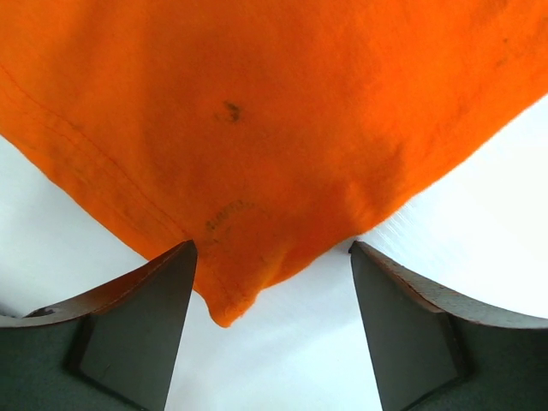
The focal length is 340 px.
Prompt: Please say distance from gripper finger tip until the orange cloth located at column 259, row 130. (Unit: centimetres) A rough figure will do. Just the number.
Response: 5

